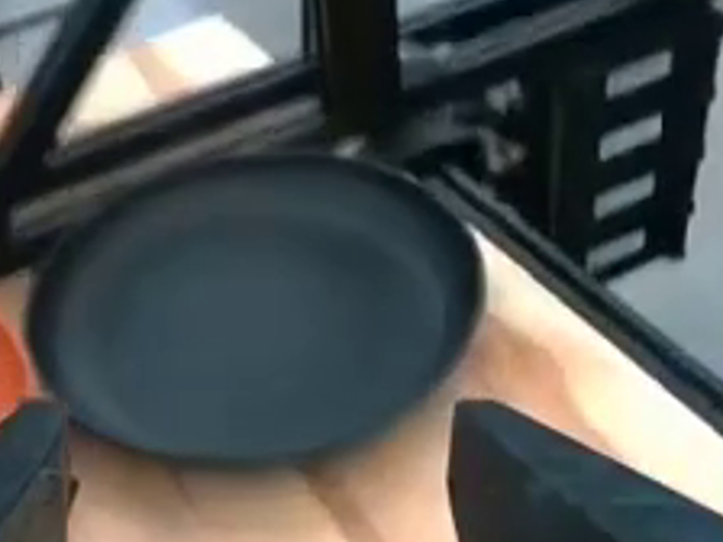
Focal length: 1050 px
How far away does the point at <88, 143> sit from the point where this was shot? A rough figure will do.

It's about 547 millimeters away.

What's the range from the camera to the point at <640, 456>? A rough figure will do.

413 millimeters or so.

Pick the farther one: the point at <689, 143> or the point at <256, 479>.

The point at <689, 143> is further.

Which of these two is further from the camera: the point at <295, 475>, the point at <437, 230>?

The point at <437, 230> is deeper.

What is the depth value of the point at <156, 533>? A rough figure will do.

The camera is 392 millimeters from the point at <156, 533>.

